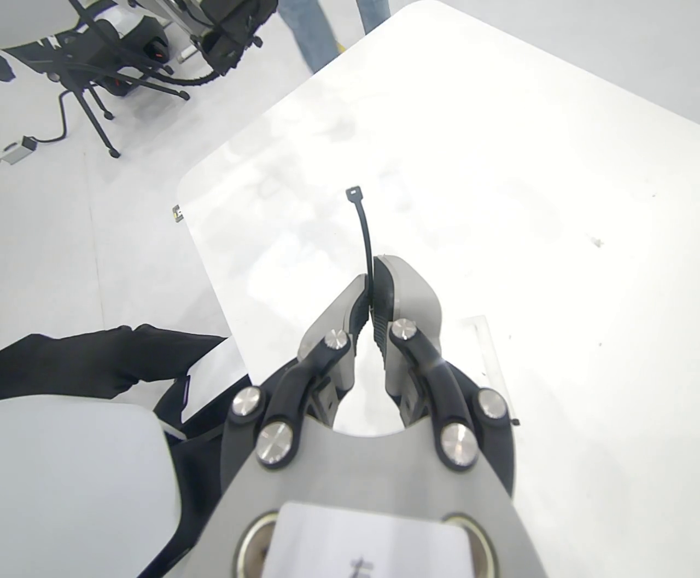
Checking: how far is the point at (123, 84) from my camera right now, in inches? ~76.5 inches
How far away from the viewer does the point at (383, 218) sit, in inches? ~12.9 inches
Pick the nearer of the point at (545, 22) and the point at (377, 57). the point at (377, 57)
What's the camera depth reading for the point at (319, 344), in inches? ~3.3 inches
Where along the depth axis is the point at (108, 100), counting from the camera, in inches? ~81.0 inches
How distant is the point at (319, 344) from the point at (377, 57), in inches? ~21.1 inches
Please report the distance between the lens and the point at (216, 226). (Unit: inches) ~15.5 inches
Measure the straight-line distance from the point at (216, 226) to the point at (108, 100). (Unit: inches) ~115.2 inches
